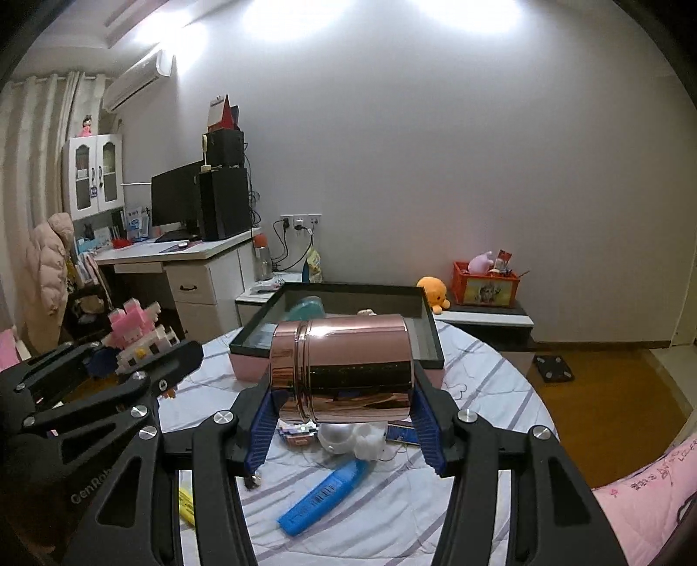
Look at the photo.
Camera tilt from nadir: 68 degrees
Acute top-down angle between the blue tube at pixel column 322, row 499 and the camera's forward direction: 40 degrees
